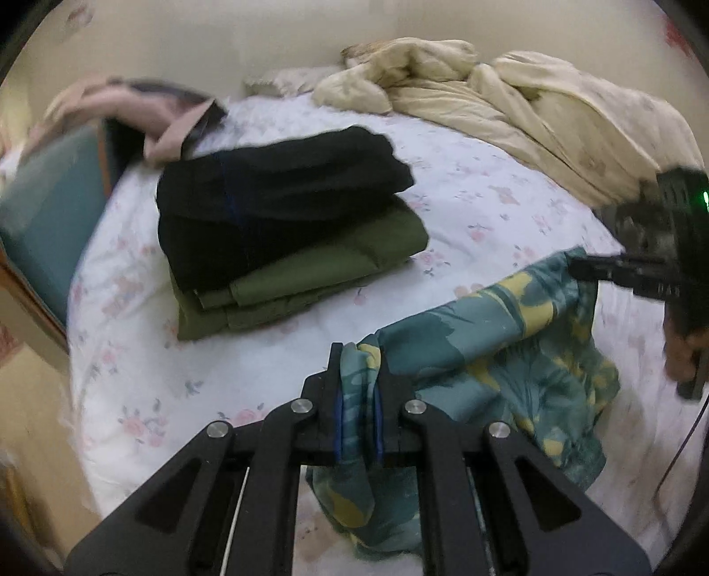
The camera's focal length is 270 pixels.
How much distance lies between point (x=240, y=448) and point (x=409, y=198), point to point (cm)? approx. 39.1 centimetres
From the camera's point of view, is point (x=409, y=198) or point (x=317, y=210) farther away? point (x=409, y=198)
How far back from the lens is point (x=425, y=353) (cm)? approx. 14.9 centimetres
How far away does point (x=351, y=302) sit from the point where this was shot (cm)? approx. 26.4 centimetres
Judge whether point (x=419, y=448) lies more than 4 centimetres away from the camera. yes
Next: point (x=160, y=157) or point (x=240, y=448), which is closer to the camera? point (x=240, y=448)
